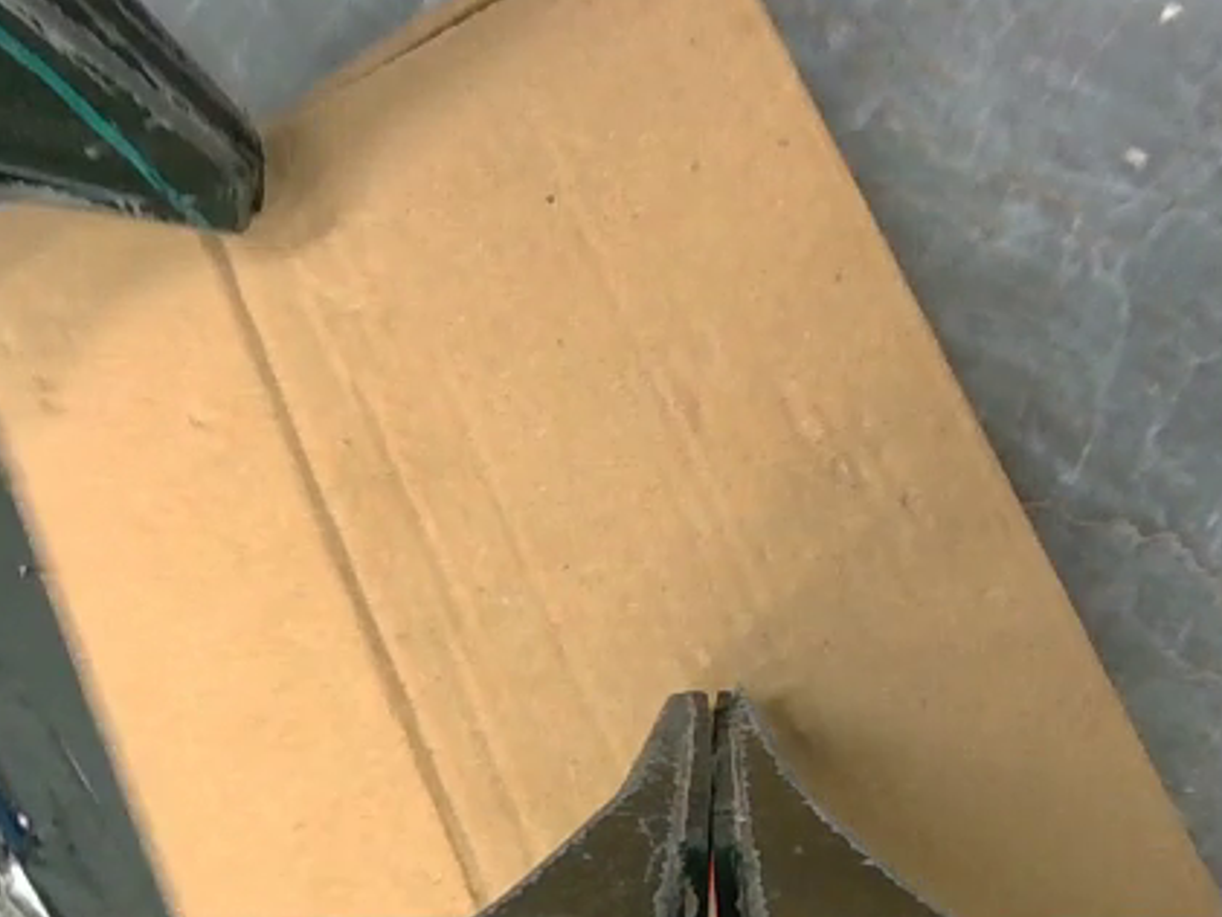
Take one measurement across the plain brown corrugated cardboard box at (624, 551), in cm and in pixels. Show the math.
True span ~ 13.8 cm
Endpoints: (134, 801), (952, 386)
Span in pixels = sqrt((952 - 134)**2 + (801 - 386)**2) = 917 px
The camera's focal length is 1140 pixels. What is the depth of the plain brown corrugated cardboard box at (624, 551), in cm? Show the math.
Depth = focal length * true span / span in pixels = 1140 * 13.8 / 917 = 17.2 cm
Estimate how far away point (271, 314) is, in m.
0.170
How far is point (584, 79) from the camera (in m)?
0.166
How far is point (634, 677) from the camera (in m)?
0.158
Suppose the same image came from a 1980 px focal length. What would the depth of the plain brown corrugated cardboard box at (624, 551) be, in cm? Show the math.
Depth = focal length * true span / span in pixels = 1980 * 13.8 / 917 = 29.8 cm
